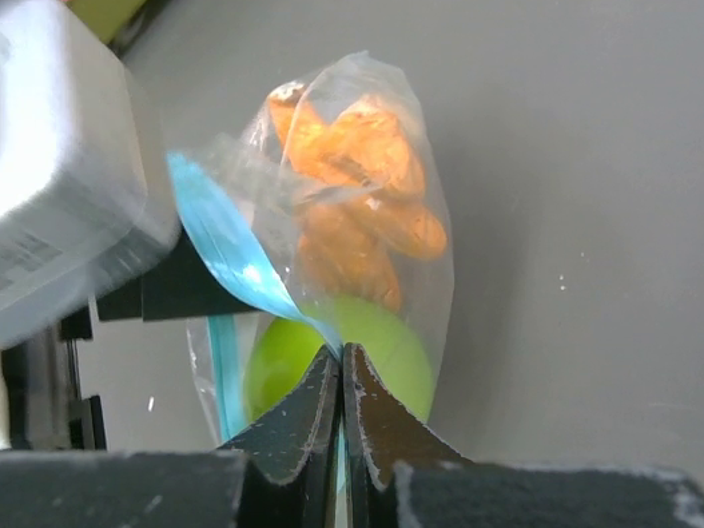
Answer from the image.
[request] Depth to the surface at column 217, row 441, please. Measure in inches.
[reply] Its depth is about 11.4 inches.
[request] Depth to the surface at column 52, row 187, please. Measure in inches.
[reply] Its depth is about 2.9 inches.
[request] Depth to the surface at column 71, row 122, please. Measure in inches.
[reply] Its depth is about 2.9 inches.
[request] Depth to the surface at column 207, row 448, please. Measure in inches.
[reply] Its depth is about 11.5 inches.
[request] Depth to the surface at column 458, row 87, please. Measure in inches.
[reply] Its depth is about 12.0 inches.
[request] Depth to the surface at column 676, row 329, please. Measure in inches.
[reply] Its depth is about 9.0 inches.
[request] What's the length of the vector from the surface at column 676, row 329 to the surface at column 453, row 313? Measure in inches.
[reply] They're about 3.9 inches apart.
